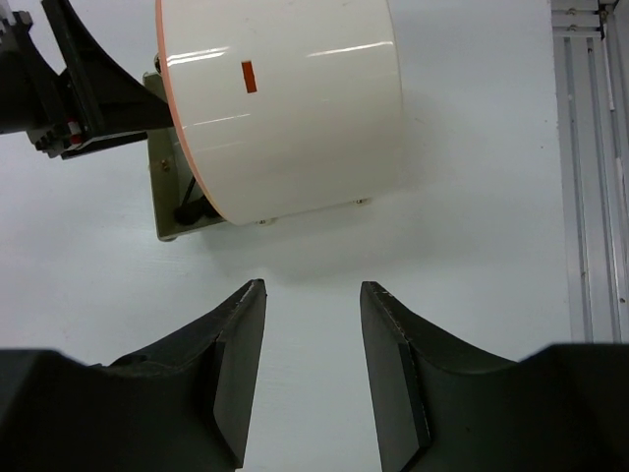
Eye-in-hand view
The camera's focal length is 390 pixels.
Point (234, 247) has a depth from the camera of 49.4 cm.
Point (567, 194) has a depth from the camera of 47.8 cm.
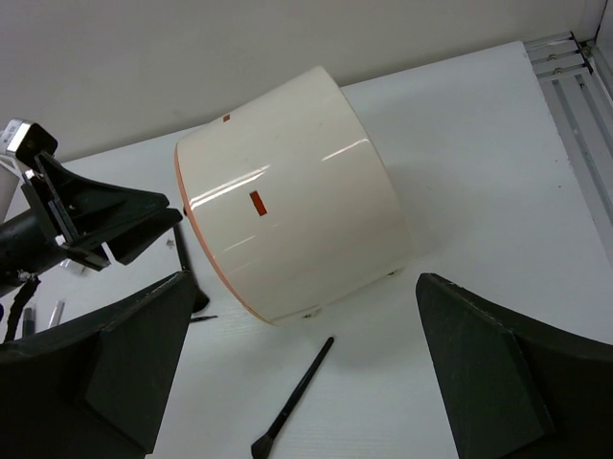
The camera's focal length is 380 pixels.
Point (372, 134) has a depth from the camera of 60.7 cm.
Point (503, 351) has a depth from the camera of 8.3 cm.
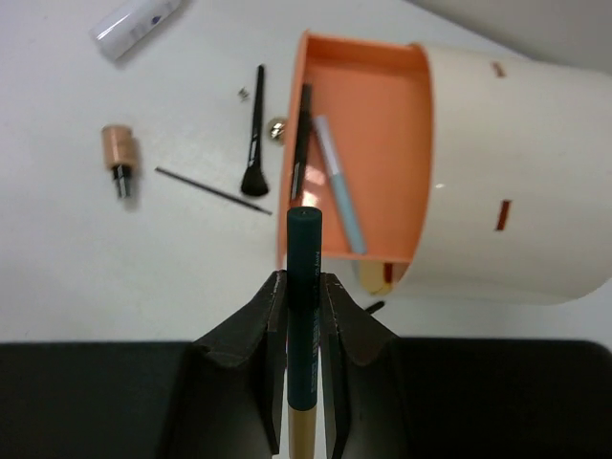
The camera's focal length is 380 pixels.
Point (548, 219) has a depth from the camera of 26.5 cm.
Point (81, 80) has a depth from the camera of 50.9 cm.
